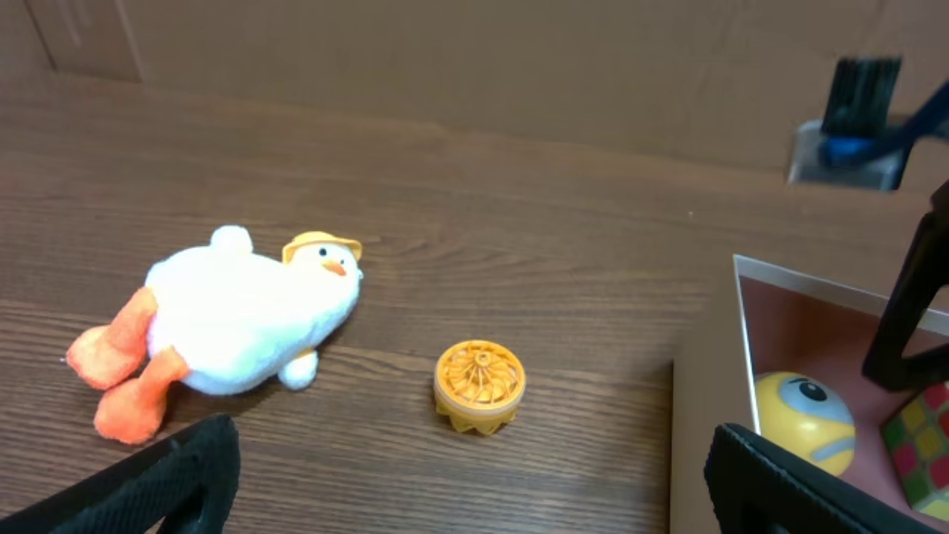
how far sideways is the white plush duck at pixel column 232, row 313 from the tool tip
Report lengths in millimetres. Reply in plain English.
Centering the tool tip on the white plush duck at pixel column 232, row 313 calls for a sideways translation of 119 millimeters to the left.
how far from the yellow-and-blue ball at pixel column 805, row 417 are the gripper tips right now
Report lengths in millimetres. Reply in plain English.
From the fingertips, the distance to the yellow-and-blue ball at pixel column 805, row 417 comes to 221 millimeters.
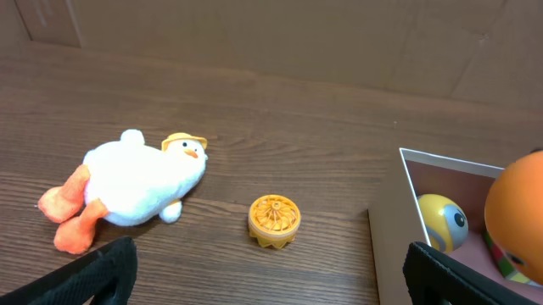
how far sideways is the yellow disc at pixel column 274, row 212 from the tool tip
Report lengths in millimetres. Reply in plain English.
Centering the tool tip on the yellow disc at pixel column 274, row 212 calls for a sideways translation of 2 millimeters to the right.
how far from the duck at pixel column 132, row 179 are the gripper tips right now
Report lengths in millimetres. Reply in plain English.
From the fingertips, the distance to the duck at pixel column 132, row 179 comes to 185 millimeters.
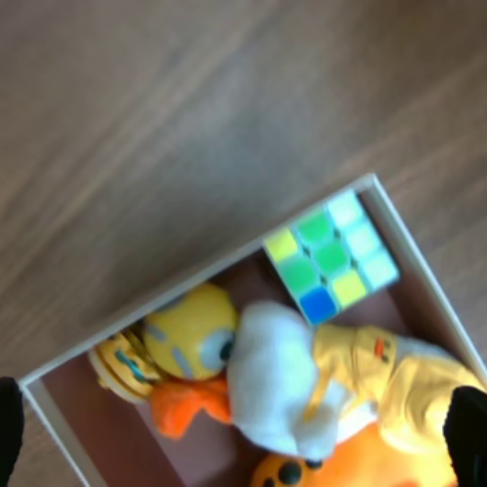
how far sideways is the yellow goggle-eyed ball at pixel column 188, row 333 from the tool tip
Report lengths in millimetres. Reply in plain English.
Centering the tool tip on the yellow goggle-eyed ball at pixel column 188, row 333 calls for a sideways translation of 25 millimeters to the left.
